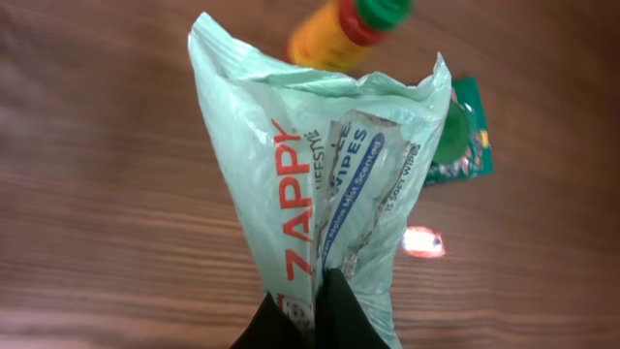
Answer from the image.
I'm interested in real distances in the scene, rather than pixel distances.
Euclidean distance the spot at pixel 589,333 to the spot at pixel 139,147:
77cm
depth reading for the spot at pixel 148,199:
28cm
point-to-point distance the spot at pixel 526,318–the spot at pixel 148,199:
56cm
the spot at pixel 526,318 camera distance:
49cm
